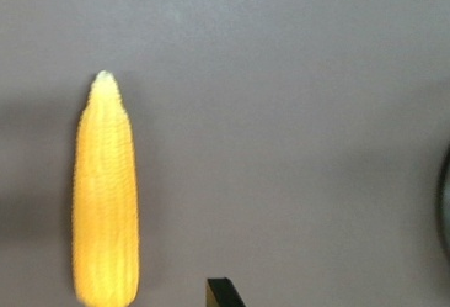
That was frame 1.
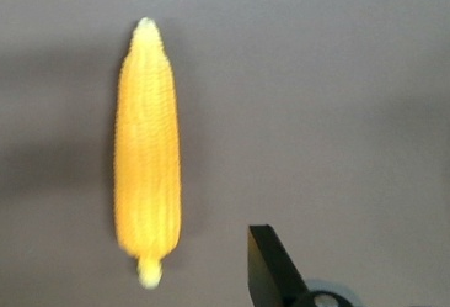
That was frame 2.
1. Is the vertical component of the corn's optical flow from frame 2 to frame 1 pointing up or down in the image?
down
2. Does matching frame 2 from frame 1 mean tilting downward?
yes
